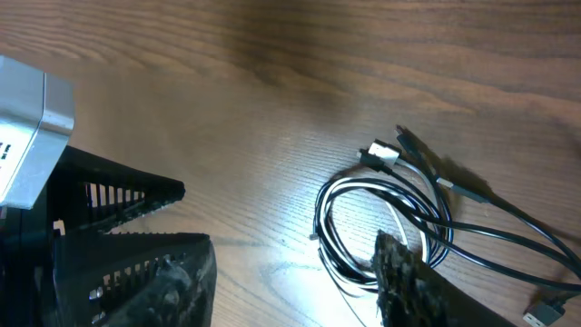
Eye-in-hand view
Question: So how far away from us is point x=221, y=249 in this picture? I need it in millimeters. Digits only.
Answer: 375

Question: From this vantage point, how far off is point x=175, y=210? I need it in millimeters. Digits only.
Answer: 399

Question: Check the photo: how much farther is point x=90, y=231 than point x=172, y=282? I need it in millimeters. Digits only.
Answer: 123

